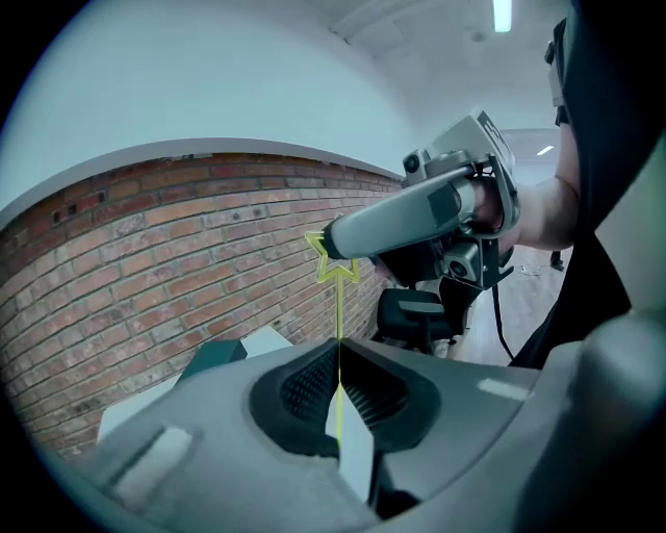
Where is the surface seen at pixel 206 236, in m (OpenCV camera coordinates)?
(-0.423, -0.092, 0.432)

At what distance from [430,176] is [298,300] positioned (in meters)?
0.700

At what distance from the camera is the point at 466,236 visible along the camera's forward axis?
0.117 m

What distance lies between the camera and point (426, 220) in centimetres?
7.6

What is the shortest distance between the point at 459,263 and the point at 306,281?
68.2 cm

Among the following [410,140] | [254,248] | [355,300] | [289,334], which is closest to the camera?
[254,248]

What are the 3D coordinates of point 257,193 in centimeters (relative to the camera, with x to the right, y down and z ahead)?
(-30.0, -28.0, 54.8)

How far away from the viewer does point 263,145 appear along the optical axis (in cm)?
44.1

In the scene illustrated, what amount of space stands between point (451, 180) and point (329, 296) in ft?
2.730

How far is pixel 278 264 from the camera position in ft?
2.094

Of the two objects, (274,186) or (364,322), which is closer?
(274,186)

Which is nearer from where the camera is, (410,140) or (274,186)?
(274,186)

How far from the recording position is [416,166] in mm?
124

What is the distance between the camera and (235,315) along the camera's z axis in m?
0.513

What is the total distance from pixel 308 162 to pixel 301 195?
0.619ft

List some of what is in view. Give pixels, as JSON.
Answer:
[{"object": "star stick", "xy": [338, 313]}]

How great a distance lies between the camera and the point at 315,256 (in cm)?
78.4

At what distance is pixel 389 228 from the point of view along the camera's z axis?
0.248 ft
